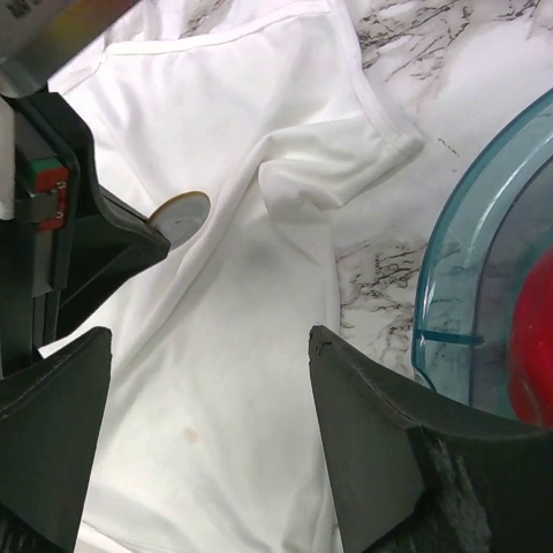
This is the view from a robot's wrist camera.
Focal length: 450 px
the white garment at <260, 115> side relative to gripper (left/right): right
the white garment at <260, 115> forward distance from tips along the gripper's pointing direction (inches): 6
